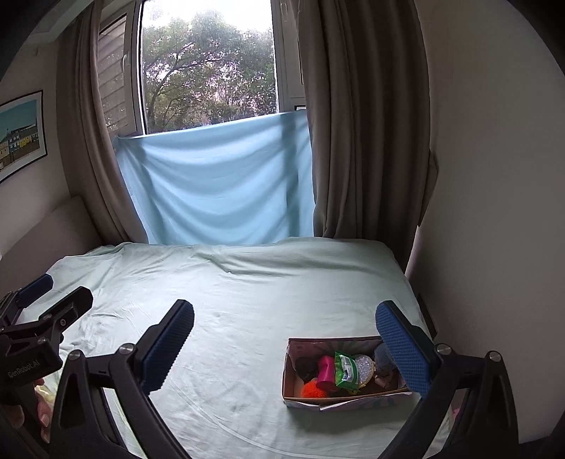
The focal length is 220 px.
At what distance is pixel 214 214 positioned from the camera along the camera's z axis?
4.123 feet

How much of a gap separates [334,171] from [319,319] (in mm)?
578

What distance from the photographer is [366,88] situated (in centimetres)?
69.0

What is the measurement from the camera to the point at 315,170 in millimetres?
892

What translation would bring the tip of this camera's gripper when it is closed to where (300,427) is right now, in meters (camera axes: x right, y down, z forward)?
(0.044, 0.416, 0.252)

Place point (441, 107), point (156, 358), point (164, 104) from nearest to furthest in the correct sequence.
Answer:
1. point (156, 358)
2. point (441, 107)
3. point (164, 104)

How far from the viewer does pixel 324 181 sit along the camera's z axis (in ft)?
2.904

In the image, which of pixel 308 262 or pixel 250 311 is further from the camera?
pixel 308 262

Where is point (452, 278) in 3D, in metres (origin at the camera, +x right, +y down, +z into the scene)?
(0.658, 0.142, 0.635)

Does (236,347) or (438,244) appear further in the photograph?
(438,244)

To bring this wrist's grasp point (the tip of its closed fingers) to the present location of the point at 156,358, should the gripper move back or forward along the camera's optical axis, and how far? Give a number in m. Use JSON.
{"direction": "back", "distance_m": 0.060}

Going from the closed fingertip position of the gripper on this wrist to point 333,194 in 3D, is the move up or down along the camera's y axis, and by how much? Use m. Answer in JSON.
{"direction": "up", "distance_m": 0.238}

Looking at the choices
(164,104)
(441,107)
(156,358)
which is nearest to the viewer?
(156,358)

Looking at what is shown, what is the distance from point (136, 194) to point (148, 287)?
28.96 inches

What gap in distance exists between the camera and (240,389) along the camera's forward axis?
0.489 metres

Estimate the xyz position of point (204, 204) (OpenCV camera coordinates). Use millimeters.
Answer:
(-464, -219, 1230)

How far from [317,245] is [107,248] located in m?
1.312

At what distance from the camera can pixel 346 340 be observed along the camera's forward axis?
50.2 cm

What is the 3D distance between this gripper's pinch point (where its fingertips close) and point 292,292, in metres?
0.681

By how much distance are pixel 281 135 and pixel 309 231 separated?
580mm

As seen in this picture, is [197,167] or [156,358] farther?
[197,167]

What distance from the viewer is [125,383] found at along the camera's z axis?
47 millimetres

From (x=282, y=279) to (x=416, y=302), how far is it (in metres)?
0.525

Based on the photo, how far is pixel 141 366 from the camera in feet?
0.199

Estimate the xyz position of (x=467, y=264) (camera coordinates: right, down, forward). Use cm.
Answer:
(65.4, 8.3, 55.3)

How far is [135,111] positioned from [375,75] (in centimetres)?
133.2

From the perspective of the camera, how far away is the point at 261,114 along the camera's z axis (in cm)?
98.2
